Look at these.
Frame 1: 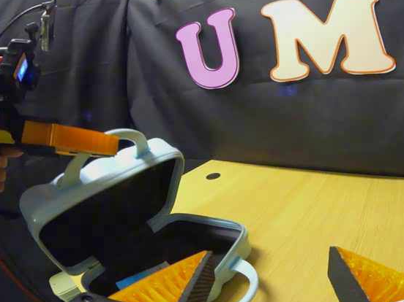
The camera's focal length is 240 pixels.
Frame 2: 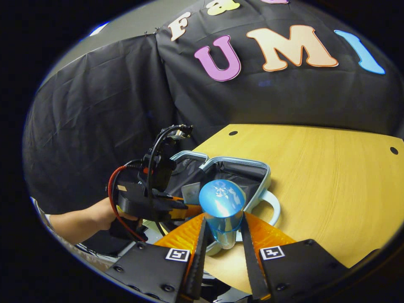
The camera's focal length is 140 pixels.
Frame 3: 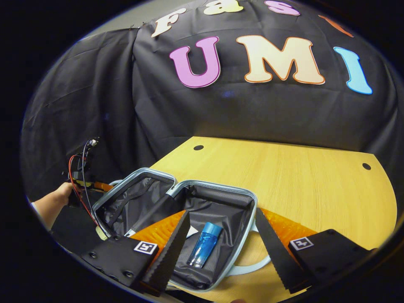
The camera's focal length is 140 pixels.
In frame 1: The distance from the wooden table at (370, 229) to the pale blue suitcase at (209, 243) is 358 millimetres.
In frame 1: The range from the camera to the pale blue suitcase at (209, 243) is 470 millimetres.
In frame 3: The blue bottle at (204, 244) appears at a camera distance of 250 millimetres.
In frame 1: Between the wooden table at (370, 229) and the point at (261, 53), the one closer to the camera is the wooden table at (370, 229).
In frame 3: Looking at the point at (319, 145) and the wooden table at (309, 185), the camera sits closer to the wooden table at (309, 185).
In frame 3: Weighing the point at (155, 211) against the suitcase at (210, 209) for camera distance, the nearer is the point at (155, 211).
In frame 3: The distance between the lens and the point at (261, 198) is 358 millimetres.
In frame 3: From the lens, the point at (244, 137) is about 684 millimetres away.
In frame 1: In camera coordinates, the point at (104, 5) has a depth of 899 millimetres.
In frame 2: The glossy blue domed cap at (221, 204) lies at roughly 89 millimetres from the camera.
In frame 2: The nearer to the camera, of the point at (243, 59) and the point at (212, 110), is the point at (243, 59).
